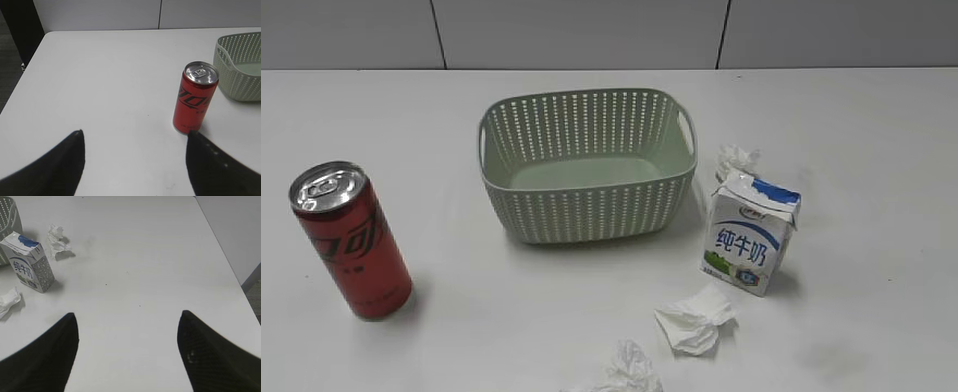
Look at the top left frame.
> Say whether the arm needs to shift left or right to align with the cola at pixel (194, 99).
Right
> How far past the fingertips, in the pointing direction, is the cola at pixel (194, 99)?
206 millimeters
